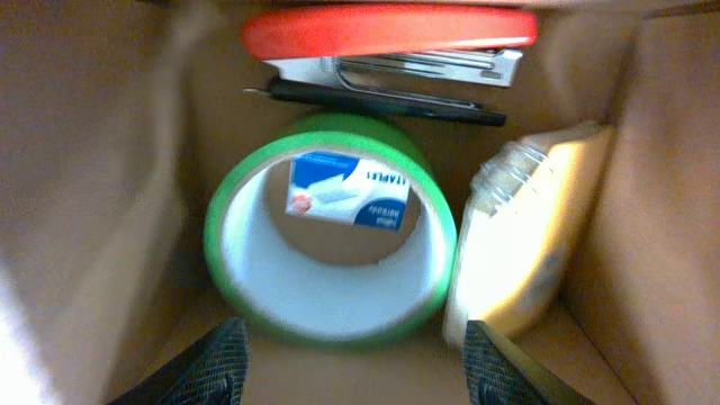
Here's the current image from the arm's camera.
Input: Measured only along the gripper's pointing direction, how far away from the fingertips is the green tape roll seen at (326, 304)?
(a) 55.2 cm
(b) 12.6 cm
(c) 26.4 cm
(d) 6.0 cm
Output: d
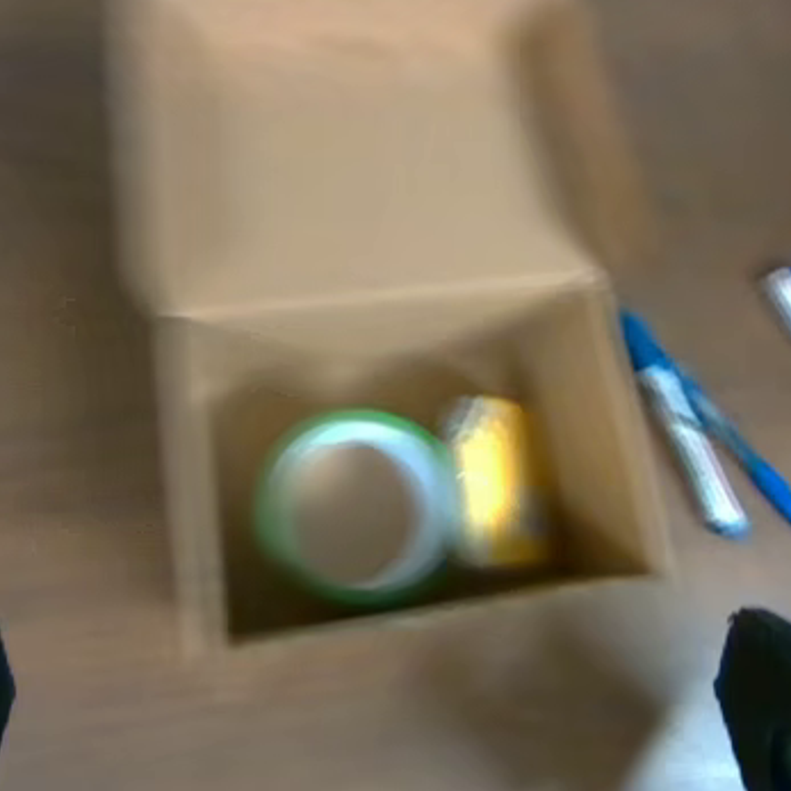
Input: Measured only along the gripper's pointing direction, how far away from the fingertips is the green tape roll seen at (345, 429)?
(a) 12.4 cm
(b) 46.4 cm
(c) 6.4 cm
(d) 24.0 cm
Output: d
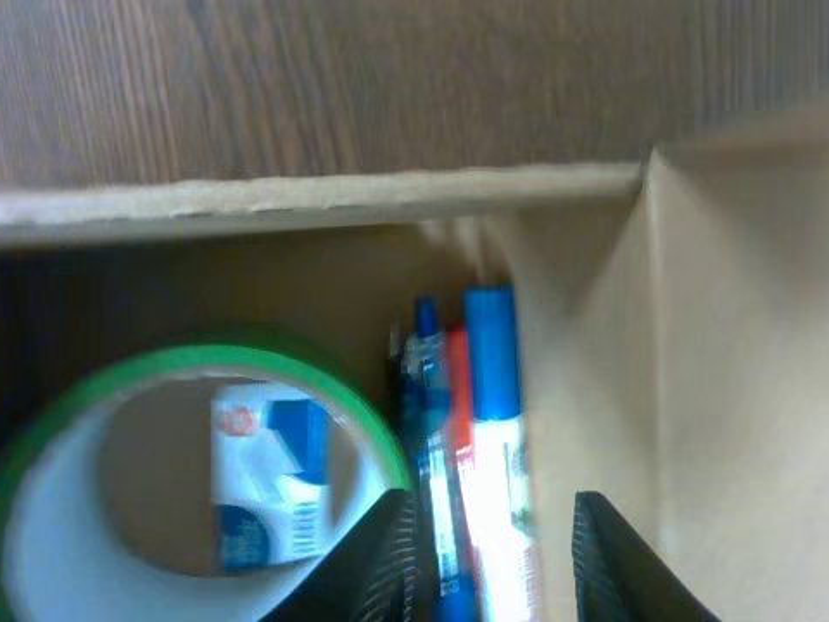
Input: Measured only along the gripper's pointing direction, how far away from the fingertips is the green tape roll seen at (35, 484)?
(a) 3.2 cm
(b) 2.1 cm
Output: b
